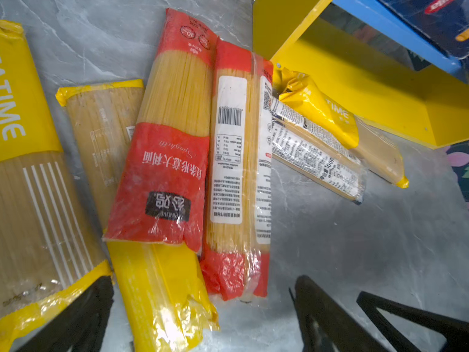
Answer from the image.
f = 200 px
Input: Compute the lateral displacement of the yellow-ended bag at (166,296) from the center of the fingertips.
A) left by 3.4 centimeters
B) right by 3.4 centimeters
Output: A
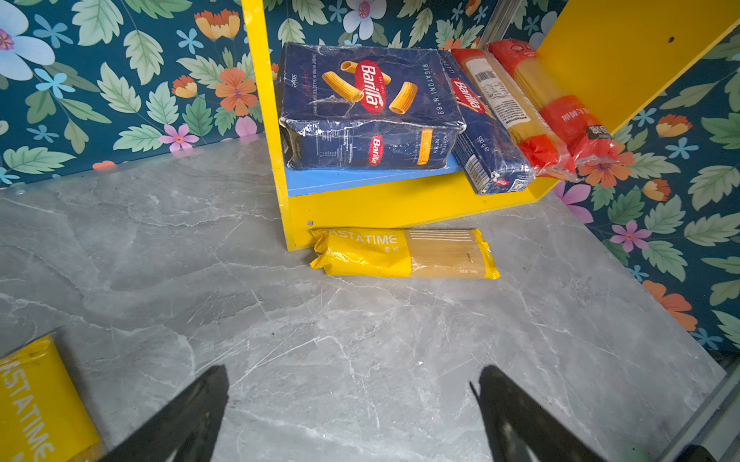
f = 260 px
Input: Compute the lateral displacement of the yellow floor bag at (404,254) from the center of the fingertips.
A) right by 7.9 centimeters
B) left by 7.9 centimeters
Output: A
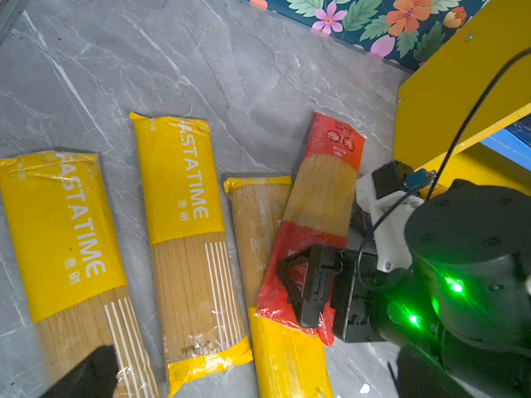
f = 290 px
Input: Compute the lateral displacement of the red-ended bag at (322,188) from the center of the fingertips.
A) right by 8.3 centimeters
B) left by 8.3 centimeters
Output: A
